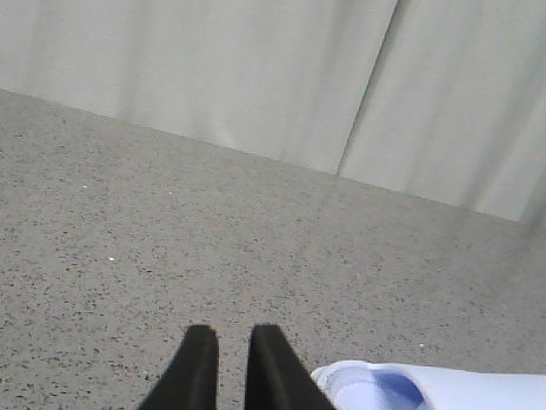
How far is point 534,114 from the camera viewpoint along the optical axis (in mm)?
714

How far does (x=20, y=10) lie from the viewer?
528 mm

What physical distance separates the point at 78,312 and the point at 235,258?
0.457ft

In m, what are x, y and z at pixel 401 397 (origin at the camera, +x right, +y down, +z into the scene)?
(0.061, 0.092, 0.284)

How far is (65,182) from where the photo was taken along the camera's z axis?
0.433m

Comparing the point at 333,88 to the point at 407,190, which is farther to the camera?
the point at 407,190

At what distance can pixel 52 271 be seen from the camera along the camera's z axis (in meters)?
0.325

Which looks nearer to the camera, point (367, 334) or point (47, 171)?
point (367, 334)

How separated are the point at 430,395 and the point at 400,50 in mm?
458

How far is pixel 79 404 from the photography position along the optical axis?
0.809 ft

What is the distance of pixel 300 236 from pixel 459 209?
31.4 centimetres

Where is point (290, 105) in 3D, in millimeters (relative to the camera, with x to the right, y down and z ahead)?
(18, -107, 627)

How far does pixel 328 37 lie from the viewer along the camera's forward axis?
603 millimetres

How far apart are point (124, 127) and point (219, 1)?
0.156 meters

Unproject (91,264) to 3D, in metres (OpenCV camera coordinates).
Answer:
(-0.110, 0.036, 0.345)

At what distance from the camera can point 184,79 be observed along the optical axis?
0.585 m

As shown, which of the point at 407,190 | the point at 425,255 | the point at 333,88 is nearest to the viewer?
the point at 425,255

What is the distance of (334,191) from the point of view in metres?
0.626

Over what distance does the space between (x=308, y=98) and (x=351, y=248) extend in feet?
0.648

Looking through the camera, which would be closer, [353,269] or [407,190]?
[353,269]

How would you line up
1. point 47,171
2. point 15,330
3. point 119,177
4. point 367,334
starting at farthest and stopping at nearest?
point 119,177 → point 47,171 → point 367,334 → point 15,330

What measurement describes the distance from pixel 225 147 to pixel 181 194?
159 mm

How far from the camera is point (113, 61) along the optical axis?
56.4 centimetres
